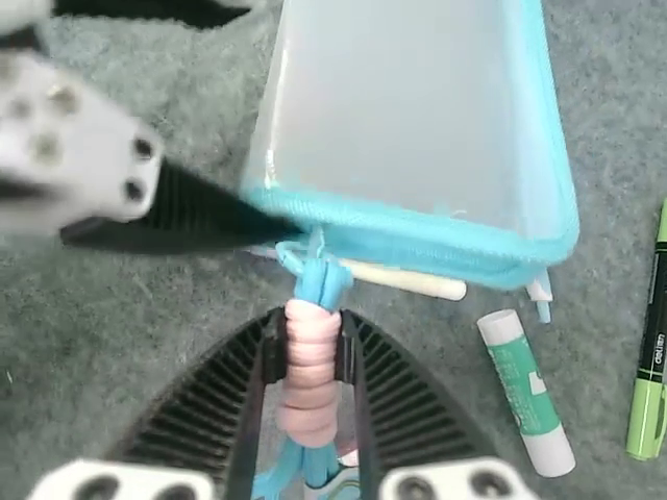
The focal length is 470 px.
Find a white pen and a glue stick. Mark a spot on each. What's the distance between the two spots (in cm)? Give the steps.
White pen: pixel (406, 279), depth ≈ 23.5 cm
Glue stick: pixel (526, 391), depth ≈ 22.7 cm
Offset in the image plane ≈ 7.7 cm
Depth offset = 23.5 - 22.7 = 0.8 cm
Distance = √(offset in the image plane² + depth offset²) = √(7.7² + 0.8²) = 7.7 cm
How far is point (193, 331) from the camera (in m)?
0.227
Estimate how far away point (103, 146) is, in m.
0.089
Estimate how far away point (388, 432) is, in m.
0.089
